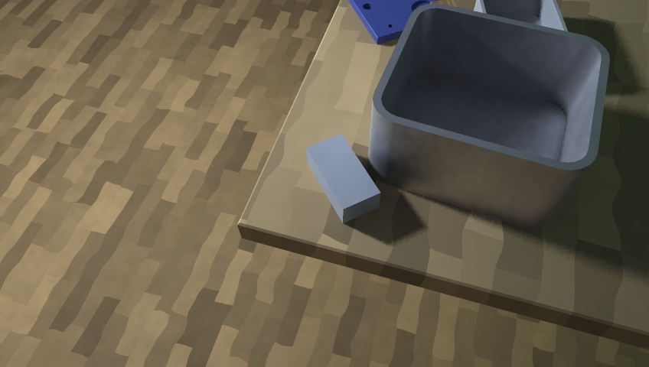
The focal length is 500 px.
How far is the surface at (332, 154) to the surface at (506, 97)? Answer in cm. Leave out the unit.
20

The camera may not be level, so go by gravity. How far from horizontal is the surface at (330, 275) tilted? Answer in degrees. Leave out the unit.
0

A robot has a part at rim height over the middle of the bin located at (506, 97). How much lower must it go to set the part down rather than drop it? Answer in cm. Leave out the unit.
8

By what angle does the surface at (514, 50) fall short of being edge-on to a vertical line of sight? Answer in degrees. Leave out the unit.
0

